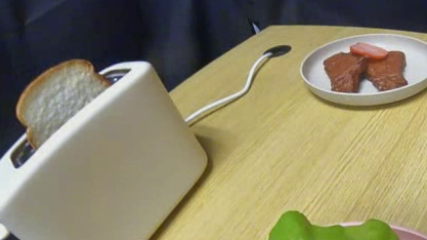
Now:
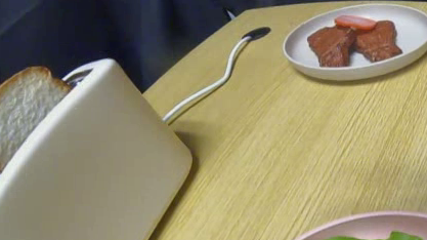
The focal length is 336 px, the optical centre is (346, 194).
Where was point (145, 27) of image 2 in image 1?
[174, 28]
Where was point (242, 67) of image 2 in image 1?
[261, 81]
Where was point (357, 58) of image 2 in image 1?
[366, 86]
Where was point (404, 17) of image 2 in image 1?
[415, 50]
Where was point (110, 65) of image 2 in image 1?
[146, 67]
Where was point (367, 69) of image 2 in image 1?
[373, 96]
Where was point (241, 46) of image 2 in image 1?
[262, 61]
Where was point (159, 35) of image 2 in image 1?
[186, 38]
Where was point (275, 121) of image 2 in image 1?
[286, 136]
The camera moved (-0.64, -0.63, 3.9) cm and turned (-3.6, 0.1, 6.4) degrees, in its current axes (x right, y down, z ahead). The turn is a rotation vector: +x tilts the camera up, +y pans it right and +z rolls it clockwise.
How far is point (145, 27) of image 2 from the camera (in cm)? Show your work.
In image 1: (174, 28)
Lens distortion: too large to triangulate
Estimated depth ≈ 73.0 cm
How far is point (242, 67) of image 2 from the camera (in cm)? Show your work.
In image 1: (261, 81)
Lens distortion: too large to triangulate
Estimated depth ≈ 47.3 cm
